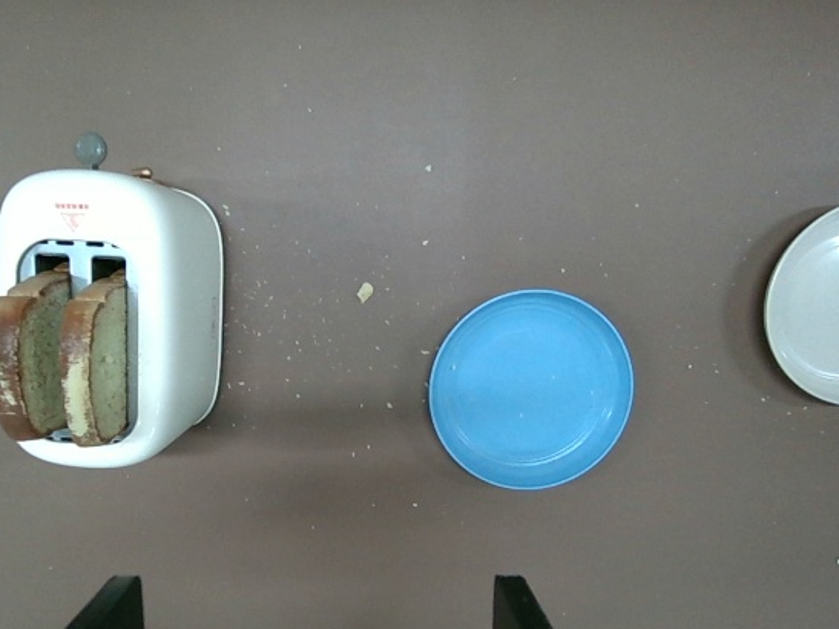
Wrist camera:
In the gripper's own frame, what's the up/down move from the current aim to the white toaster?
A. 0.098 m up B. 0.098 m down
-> A
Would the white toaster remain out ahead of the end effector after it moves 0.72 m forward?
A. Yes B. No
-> B
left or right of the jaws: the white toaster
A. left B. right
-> A
